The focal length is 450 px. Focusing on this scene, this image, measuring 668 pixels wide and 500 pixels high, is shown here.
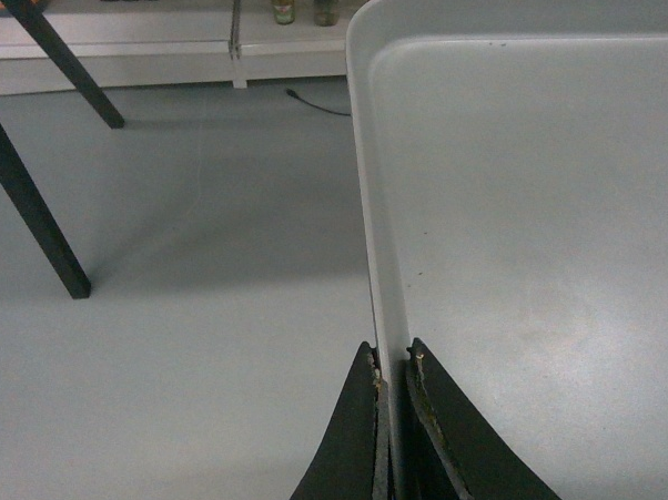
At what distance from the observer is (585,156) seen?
0.449 ft

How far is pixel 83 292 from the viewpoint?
3.274 ft

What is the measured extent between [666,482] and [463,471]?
7.7 cm

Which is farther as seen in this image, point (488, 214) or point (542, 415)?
point (488, 214)

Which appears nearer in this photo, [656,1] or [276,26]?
[656,1]

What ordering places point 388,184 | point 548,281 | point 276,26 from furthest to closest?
1. point 276,26
2. point 388,184
3. point 548,281

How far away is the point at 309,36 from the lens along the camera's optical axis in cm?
127.7

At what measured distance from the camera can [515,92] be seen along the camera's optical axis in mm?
155

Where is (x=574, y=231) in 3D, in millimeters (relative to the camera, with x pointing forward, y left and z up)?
(121, -66, 5)

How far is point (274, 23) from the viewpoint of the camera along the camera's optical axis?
4.289 ft

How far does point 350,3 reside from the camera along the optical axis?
4.398 feet

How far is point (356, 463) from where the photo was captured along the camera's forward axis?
0.064 meters

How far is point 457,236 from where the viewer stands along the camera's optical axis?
0.124 m

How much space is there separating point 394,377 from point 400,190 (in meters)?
0.063

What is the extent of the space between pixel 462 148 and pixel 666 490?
10.6 cm

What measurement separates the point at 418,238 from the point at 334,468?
0.074 metres

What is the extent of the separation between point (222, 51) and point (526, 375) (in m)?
1.356

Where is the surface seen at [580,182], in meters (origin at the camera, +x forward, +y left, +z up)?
(0.131, -0.074, 0.020)

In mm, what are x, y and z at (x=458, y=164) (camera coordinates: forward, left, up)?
(138, -39, 27)

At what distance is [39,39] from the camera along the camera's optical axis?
0.950 meters

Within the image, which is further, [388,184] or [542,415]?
[388,184]

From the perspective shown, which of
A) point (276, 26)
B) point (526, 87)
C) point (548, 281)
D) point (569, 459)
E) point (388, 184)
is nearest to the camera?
point (569, 459)

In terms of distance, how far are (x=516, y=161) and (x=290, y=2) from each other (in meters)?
1.319
